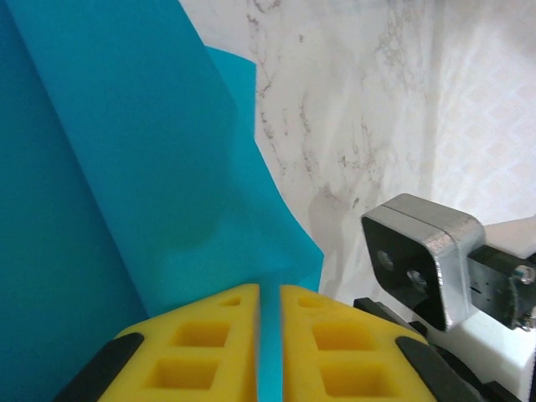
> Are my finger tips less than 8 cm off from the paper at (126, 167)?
Yep
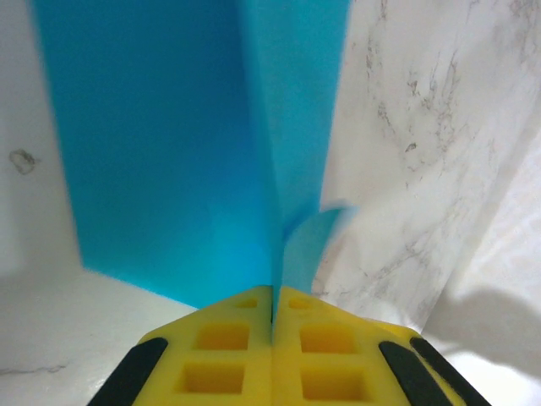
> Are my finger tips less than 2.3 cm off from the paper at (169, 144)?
Nope
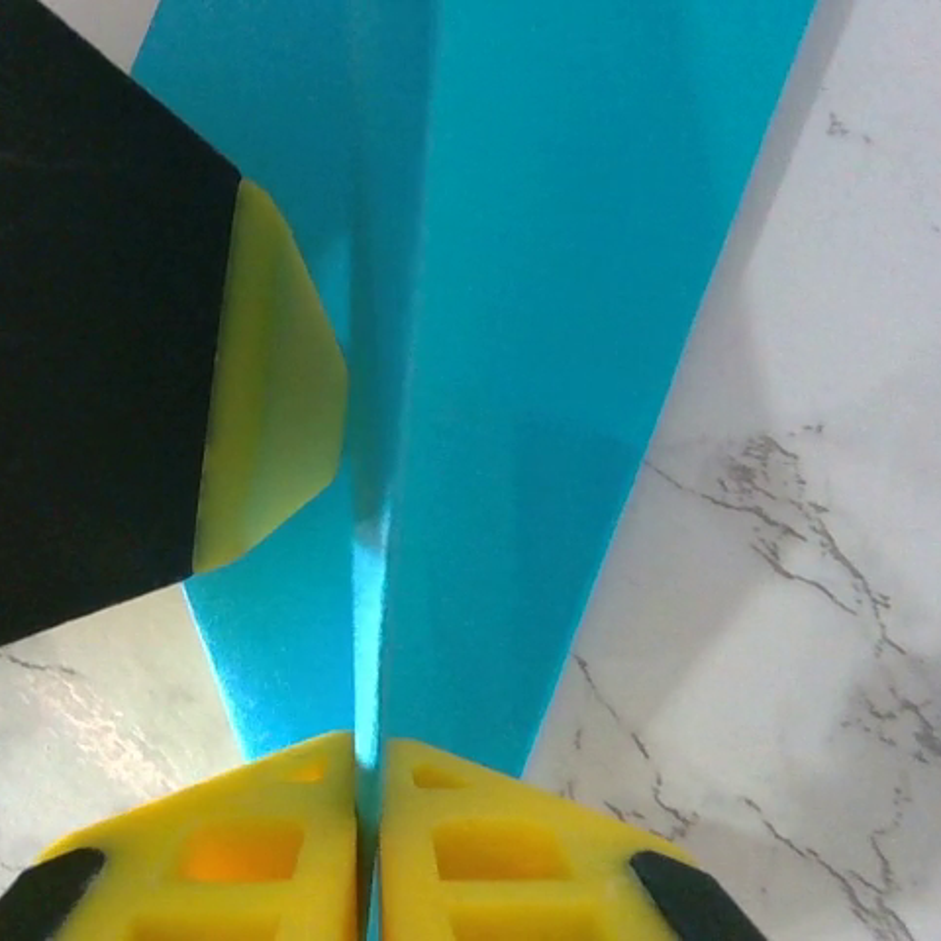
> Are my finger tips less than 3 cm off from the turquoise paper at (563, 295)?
Nope
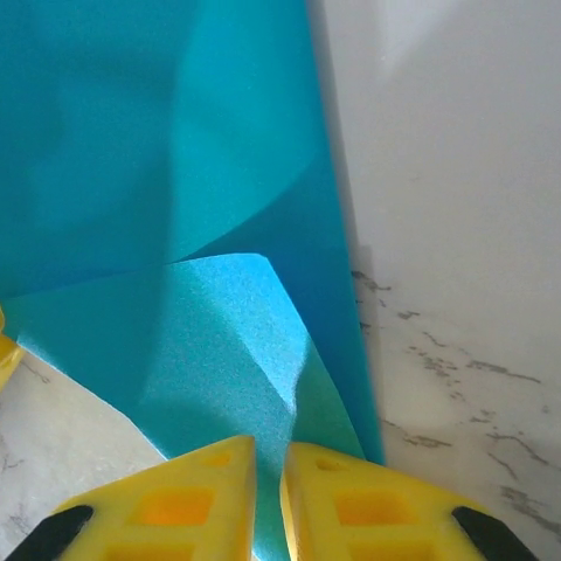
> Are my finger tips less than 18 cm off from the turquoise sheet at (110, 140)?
Yep
